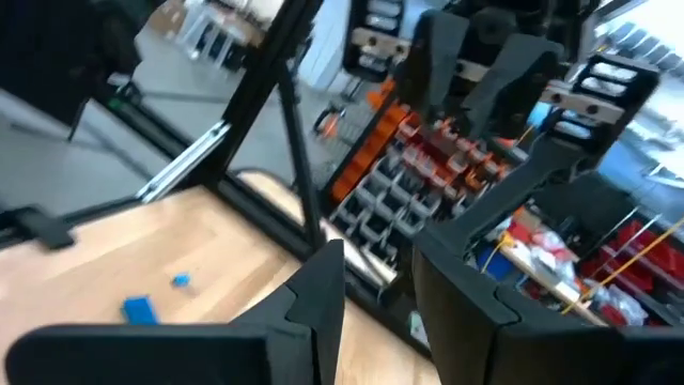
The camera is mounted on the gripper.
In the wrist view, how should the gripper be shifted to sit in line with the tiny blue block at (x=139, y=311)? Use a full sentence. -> For a straight-on approach to the tiny blue block at (x=139, y=311), shift the end effector 19.3cm left and 14.9cm down.
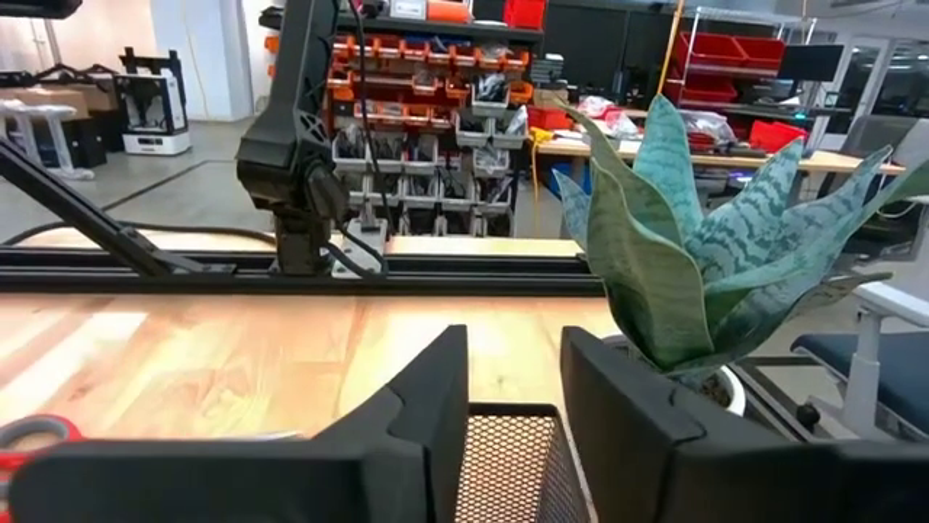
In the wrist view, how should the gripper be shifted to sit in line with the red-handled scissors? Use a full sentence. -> For a straight-on approach to the red-handled scissors, shift the end effector 28.0cm left and 14.3cm down.
